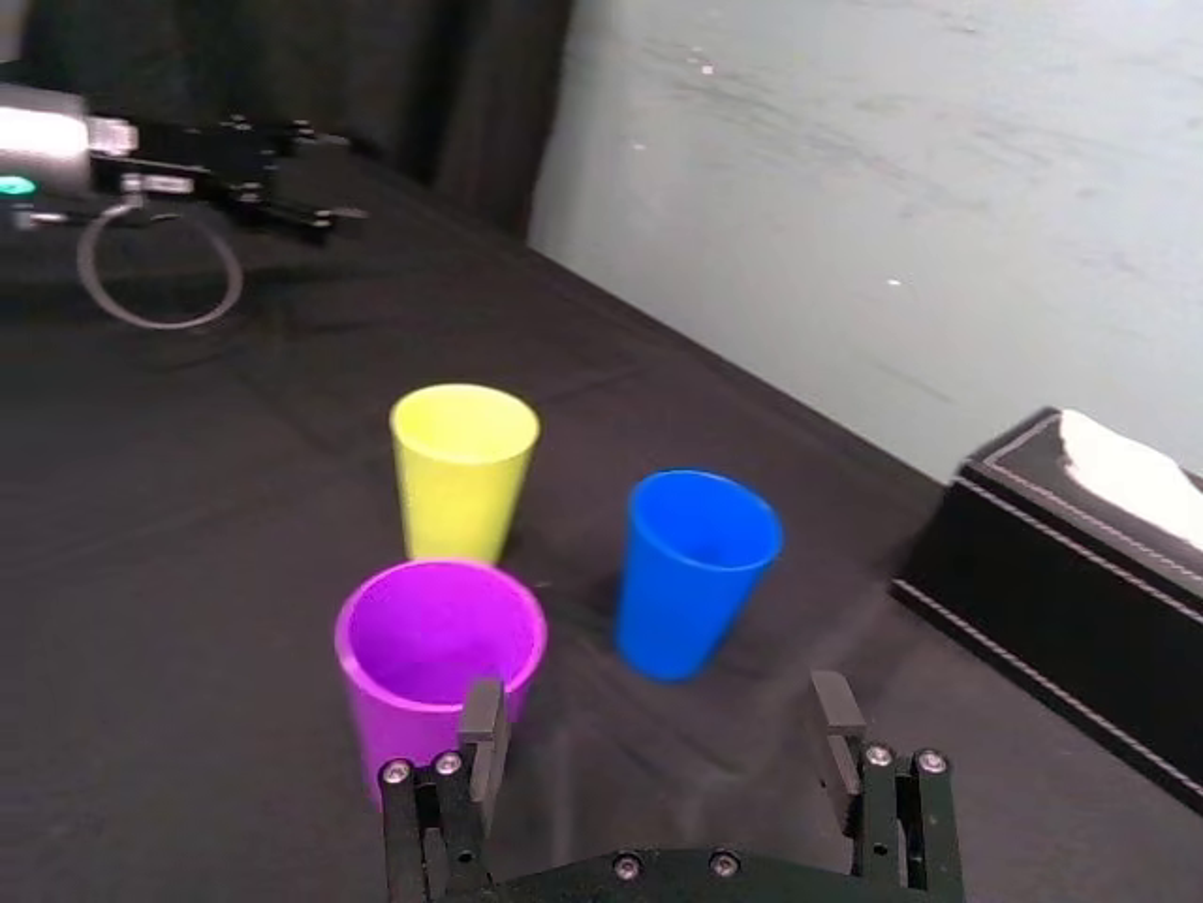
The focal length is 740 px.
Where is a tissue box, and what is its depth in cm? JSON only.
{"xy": [1066, 591], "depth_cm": 35.0}
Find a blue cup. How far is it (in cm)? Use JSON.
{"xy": [703, 537], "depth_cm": 35.2}
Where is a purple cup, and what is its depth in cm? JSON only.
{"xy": [427, 629], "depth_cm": 27.4}
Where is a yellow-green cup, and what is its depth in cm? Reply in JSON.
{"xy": [461, 437], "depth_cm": 36.7}
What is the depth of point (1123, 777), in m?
0.34
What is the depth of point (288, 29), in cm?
82.2
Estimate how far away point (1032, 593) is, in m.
0.36
